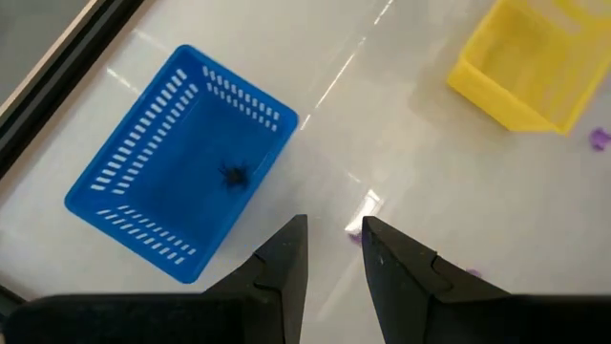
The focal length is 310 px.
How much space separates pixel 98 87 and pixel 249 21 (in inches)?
6.24

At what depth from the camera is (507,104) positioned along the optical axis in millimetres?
272

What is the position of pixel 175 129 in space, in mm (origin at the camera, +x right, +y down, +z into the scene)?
(-123, -42, 285)

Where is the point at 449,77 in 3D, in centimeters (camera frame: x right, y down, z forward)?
(13.8, -9.5, 30.0)

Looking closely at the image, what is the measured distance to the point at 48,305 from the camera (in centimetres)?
3.5

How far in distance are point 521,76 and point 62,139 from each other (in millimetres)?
458

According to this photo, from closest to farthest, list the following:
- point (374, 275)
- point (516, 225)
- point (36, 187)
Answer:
point (374, 275), point (36, 187), point (516, 225)

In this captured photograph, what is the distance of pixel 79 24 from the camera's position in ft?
0.922

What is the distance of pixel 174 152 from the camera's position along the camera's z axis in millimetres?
285

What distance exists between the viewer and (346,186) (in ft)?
0.978

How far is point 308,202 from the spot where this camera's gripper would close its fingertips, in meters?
0.185

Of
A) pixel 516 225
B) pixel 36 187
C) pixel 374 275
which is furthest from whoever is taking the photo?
pixel 516 225

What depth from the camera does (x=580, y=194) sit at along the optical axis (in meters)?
0.315

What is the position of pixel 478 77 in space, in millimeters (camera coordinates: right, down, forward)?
(147, -84, 265)

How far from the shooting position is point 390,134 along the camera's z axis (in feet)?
1.008

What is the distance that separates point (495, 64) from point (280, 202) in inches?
10.30

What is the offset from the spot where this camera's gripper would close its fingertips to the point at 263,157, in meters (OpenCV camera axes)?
(-0.052, -0.036, 0.180)

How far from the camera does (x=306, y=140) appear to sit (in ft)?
0.986

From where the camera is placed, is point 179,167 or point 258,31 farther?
point 258,31

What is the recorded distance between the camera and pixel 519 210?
1.011 ft

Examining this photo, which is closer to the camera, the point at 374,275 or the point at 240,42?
the point at 374,275

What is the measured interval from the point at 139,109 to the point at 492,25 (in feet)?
1.149

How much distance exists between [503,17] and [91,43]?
412mm

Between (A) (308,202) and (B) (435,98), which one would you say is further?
(B) (435,98)

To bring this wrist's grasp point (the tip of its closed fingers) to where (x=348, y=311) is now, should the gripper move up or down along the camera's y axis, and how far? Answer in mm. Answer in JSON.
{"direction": "down", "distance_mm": 108}

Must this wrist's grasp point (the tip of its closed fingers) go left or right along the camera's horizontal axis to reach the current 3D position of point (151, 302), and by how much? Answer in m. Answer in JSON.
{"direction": "left", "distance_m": 0.028}

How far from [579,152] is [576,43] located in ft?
0.370
